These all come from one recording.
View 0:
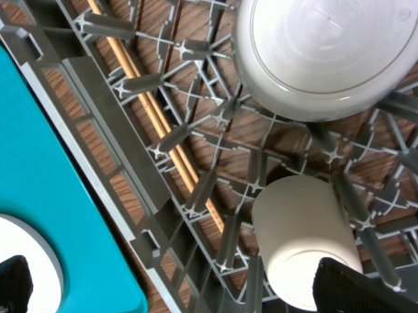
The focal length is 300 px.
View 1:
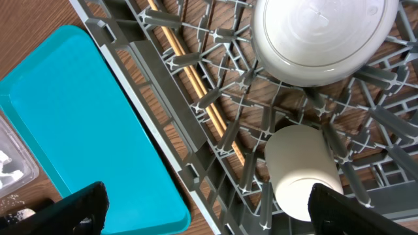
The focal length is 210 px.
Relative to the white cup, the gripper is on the left.
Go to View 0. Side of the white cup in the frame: right.
